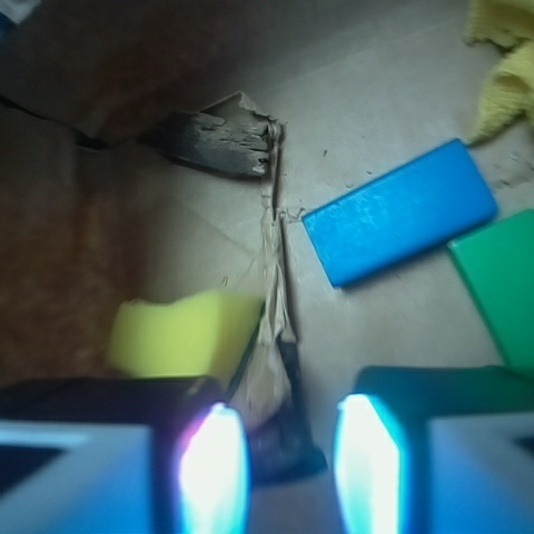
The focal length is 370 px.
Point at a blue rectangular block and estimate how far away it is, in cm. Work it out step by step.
Location: (433, 199)
Endpoints: (318, 256), (480, 176)
Apparent size = √((480 - 318)² + (256 - 176)²) = 181 px
Actual size ≈ 5.7 cm
Distance from the camera = focal length × actual size / apparent size = 370 × 5.7 / 181 = 11.7 cm
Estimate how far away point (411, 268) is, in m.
0.13
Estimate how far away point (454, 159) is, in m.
0.11
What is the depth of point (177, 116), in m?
0.17
